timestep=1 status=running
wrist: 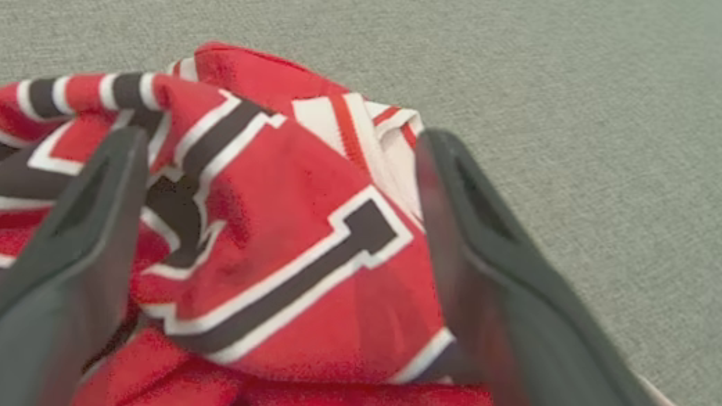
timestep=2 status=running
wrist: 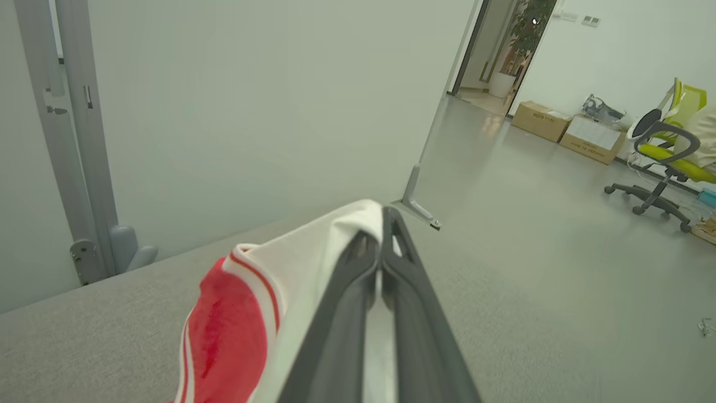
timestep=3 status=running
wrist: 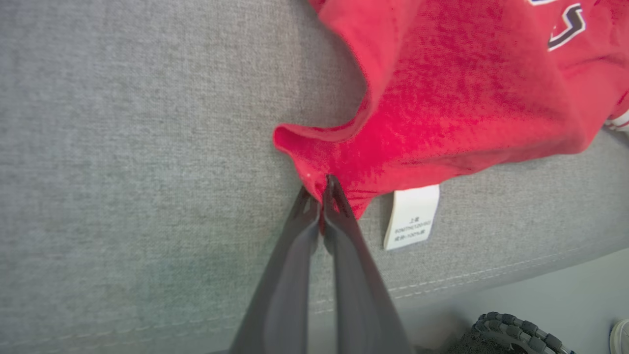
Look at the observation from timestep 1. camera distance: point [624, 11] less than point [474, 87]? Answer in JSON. {"estimate": false}
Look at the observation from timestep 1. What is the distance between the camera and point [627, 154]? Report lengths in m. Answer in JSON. {"estimate_m": 0.321}
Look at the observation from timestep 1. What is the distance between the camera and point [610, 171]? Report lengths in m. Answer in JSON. {"estimate_m": 0.306}
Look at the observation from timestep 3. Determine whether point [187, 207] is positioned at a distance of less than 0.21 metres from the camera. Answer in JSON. {"estimate": true}
